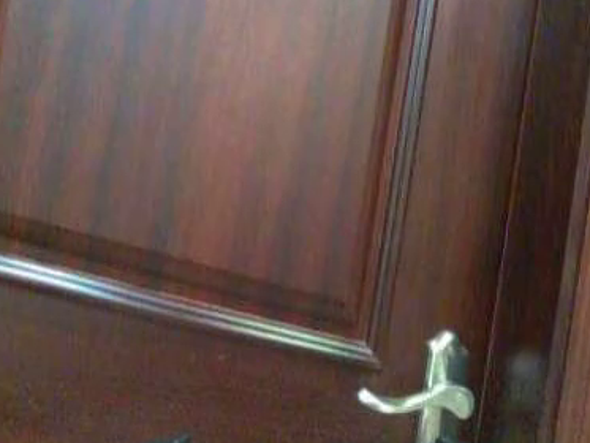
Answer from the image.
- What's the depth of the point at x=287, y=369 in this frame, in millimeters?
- That's 511 mm.
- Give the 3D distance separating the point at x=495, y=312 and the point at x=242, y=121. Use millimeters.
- It comes to 301 mm.
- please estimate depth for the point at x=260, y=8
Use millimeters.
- 517 mm or so.
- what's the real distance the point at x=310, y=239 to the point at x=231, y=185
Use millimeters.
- The distance is about 88 mm.
